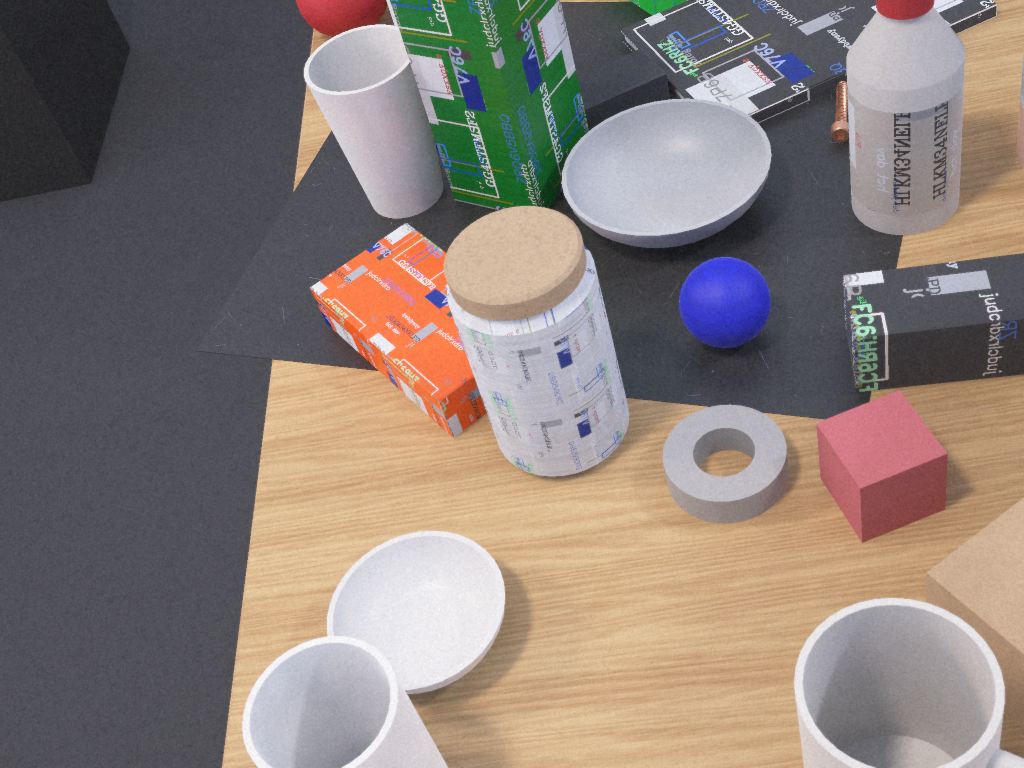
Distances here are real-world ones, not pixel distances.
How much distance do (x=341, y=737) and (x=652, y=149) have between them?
1.454 feet

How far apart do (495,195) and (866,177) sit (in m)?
0.239

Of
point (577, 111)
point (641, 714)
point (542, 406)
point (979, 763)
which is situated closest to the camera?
point (979, 763)

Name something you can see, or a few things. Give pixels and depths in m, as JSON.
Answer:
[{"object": "ball", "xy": [725, 302], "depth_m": 0.716}, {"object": "book", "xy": [767, 47], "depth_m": 0.916}]

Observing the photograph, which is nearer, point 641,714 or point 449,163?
point 641,714

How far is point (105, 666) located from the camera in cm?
181.3

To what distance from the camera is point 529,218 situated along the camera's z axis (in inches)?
25.69

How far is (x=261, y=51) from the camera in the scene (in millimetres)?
2794

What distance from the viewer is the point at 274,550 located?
72.7cm

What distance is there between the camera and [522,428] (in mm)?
684

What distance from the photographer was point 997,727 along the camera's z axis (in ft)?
1.508

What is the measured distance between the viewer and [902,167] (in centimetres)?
74.4

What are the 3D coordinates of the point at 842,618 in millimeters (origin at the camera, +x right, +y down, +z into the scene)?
(126, 89, 501)

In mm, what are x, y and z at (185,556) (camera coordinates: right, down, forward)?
(-474, 250, 1912)

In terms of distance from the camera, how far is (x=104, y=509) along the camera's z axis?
201.0cm

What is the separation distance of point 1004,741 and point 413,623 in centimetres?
28.3

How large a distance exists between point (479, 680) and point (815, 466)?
20.6cm

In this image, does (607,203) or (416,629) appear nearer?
(416,629)
